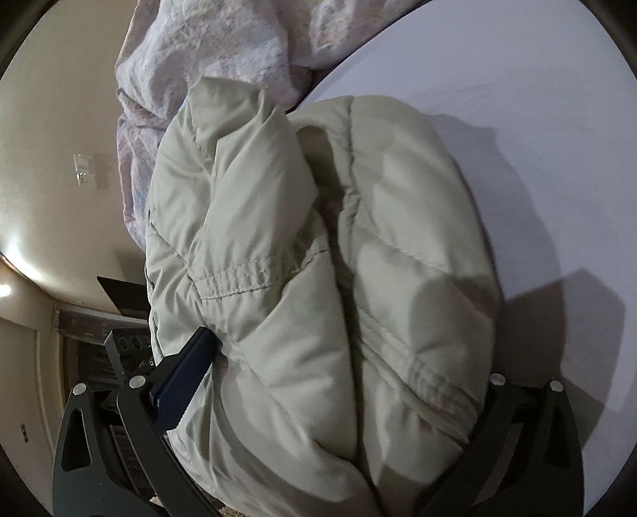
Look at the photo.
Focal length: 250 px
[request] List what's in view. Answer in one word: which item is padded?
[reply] Jacket
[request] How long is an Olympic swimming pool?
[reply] An Olympic swimming pool is 50 metres long.
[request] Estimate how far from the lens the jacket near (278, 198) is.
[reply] 8.2 cm
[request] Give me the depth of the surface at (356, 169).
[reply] 9.4 cm
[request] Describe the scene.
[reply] A puffy, pale garment lies bunched up on a smooth white surface, with black gripper parts reaching in from the bottom of the view. A crumpled, lightly patterned cloth lies beyond it. To the left is part of a room with beige walls and bright lights.
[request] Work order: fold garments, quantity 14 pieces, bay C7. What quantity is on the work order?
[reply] The quantity is 14 pieces.
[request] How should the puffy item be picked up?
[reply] Pinch a fold gently, then lift.
